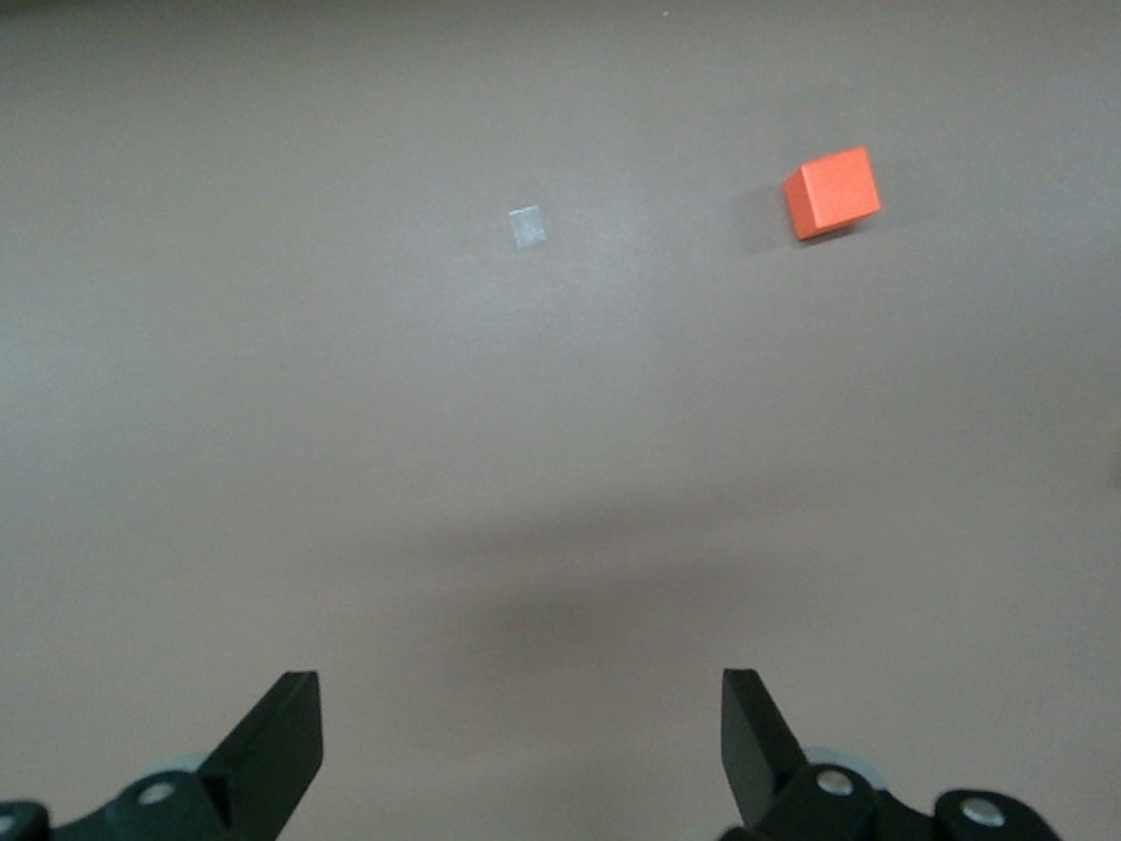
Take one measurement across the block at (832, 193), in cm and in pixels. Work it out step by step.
Physical size ~ 5.3 cm
Edges: (821, 158), (842, 226)
Size in pixels = sqrt((842 - 821)**2 + (226 - 158)**2) = 71 px
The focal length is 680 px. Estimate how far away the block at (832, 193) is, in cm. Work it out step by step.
Depth = focal length * physical size / size in pixels = 680 * 5.3 / 71 = 50.8 cm
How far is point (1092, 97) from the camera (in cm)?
53.5
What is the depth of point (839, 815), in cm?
9.6
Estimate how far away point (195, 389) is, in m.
0.571
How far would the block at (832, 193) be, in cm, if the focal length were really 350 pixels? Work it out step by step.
Depth = focal length * physical size / size in pixels = 350 * 5.3 / 71 = 26.1 cm
